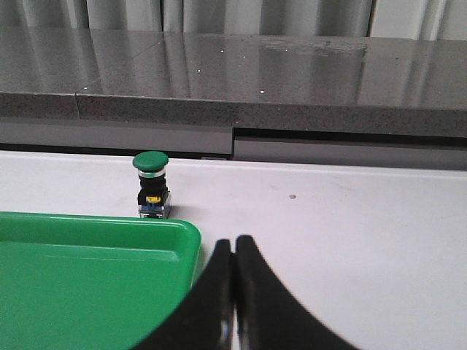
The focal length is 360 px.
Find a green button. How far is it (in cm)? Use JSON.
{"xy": [151, 160], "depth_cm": 38.6}
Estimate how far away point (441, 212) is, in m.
0.446
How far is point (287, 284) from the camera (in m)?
0.338
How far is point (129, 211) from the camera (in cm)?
43.5
